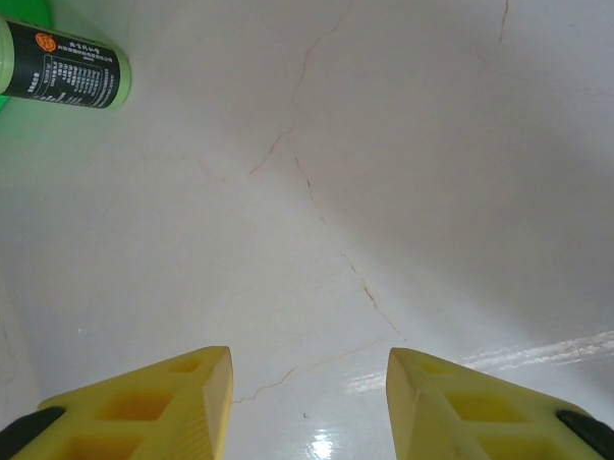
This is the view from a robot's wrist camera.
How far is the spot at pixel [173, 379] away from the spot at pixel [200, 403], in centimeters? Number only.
0.8
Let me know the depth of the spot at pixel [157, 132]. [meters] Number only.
0.303
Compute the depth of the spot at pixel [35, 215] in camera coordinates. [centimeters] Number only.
40.8
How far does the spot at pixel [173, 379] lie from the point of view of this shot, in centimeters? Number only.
7.5
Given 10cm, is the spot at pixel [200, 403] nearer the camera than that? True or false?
True
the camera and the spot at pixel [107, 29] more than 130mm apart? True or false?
True
